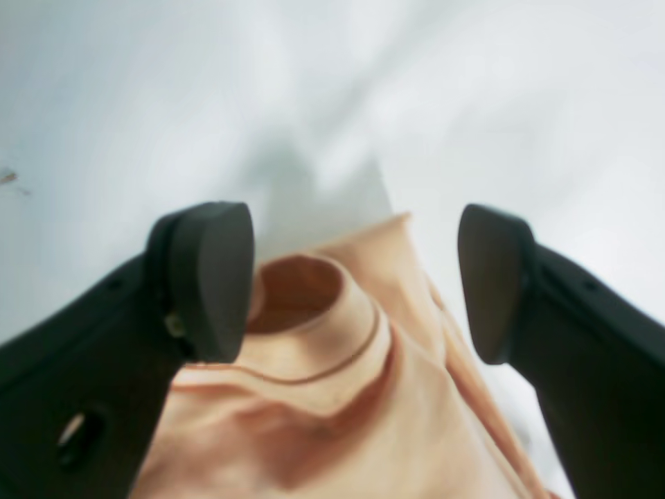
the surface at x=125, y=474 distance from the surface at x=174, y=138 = 15.5cm
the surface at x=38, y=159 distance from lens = 18.1cm
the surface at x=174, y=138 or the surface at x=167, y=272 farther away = the surface at x=174, y=138
